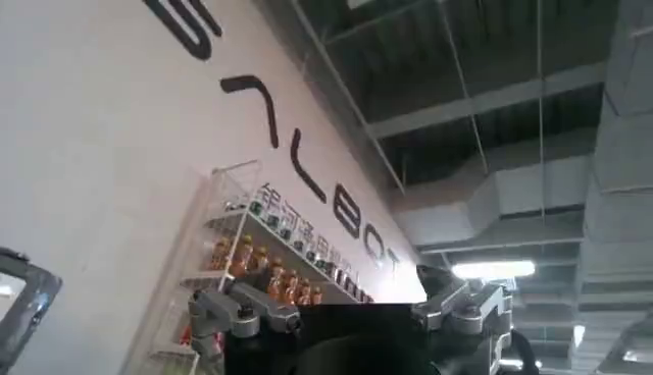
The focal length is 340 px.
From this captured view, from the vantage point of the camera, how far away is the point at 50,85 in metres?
1.023

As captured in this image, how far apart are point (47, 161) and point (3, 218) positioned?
194 millimetres

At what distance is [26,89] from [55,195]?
1.032 feet

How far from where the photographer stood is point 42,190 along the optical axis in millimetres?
959

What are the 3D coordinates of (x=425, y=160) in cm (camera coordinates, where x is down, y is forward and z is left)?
(-40.9, 410.4, -115.8)

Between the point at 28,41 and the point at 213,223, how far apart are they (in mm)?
836

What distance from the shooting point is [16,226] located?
2.948 feet

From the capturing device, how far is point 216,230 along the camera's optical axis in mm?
1445

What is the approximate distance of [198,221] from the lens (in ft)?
4.692

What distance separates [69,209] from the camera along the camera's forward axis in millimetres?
1016

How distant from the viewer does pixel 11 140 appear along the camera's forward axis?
919 millimetres

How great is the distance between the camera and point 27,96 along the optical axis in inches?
38.09

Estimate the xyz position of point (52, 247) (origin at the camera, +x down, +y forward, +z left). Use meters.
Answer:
(0.152, 0.962, 0.801)

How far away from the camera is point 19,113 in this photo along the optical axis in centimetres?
94.5

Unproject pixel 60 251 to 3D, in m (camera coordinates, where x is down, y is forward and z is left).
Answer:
(0.167, 0.979, 0.791)
